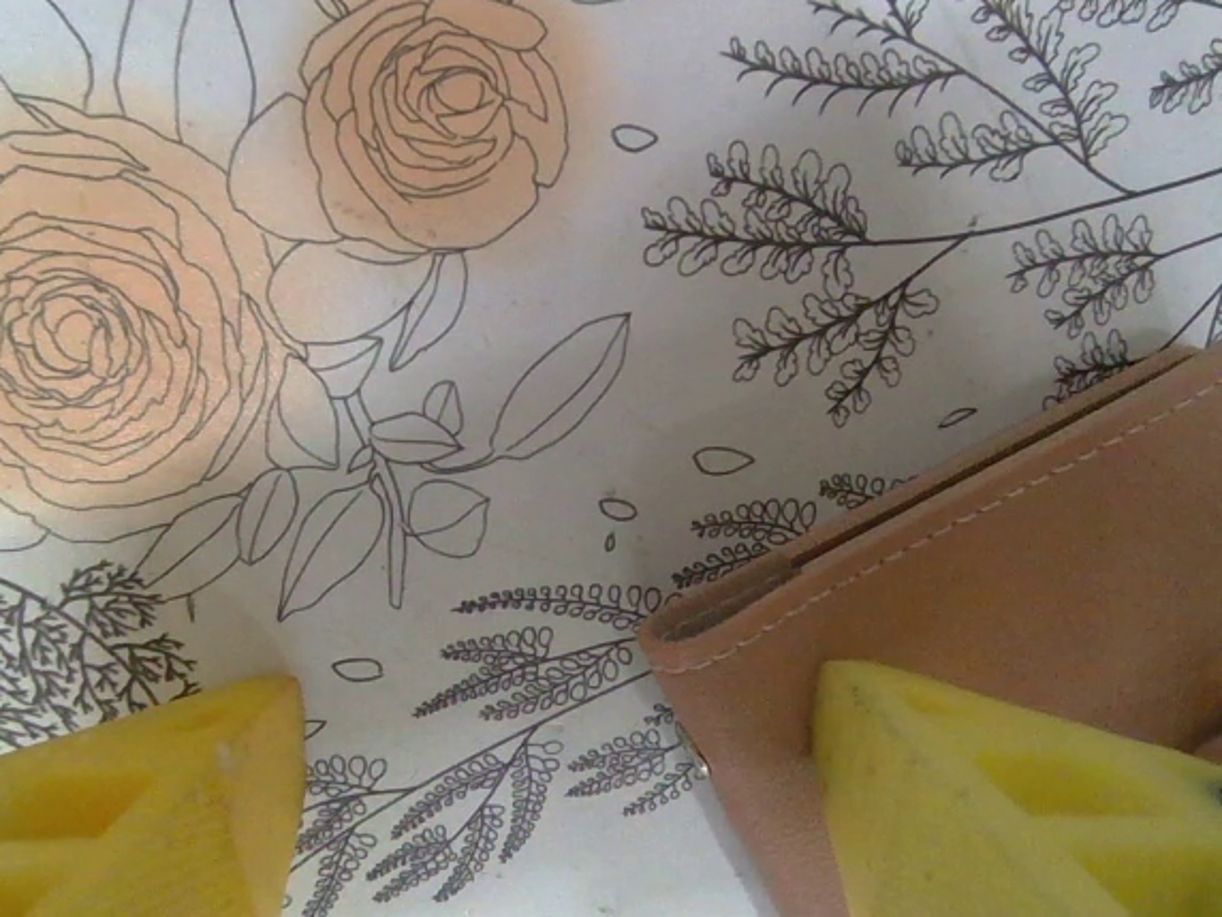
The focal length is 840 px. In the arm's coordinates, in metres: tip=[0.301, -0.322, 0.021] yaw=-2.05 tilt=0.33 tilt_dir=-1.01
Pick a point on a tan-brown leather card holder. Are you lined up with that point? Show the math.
Tan-brown leather card holder: at (1043, 573)
Spot straight below the gripper: (554, 688)
Error right in the picture: about 0.053 m
Error up in the picture: about 0.014 m
Picture right, in the arm's axes = (cos(yaw), sin(yaw)) = (cos(-2.05), sin(-2.05)) = (-0.461, -0.887)
Picture up, in the arm's axes = (-sin(yaw), cos(yaw)) = (0.887, -0.461)
Move = error right * picture right + error up * picture up = 0.053 * (-0.461, -0.887) + 0.014 * (0.887, -0.461) = (-0.012, -0.053) m
Target = tip + move = (0.301, -0.322) + (-0.012, -0.053) = (0.289, -0.375) m
Distance to move = sqrt((-0.012)^2 + (-0.053)^2) = 0.054 m
Lined up (within 0.02 m)? 0.054 >= 0.02, so no
